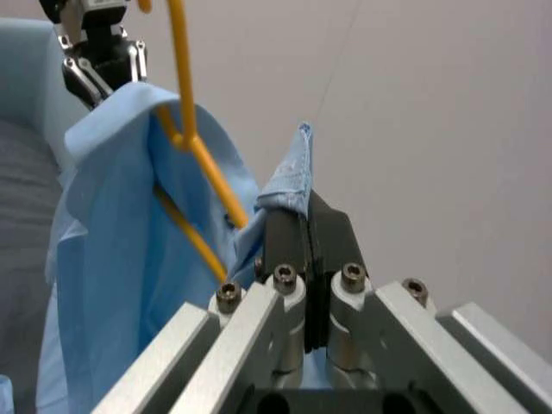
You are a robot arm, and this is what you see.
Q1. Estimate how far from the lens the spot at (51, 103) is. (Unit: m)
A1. approximately 1.187 m

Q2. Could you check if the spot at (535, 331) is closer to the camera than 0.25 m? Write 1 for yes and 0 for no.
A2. 0

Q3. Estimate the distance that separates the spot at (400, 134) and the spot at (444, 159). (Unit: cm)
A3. approximately 9.1 cm

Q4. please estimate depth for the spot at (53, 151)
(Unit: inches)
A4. approximately 45.9 in

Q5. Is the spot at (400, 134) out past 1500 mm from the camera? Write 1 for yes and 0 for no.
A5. 0

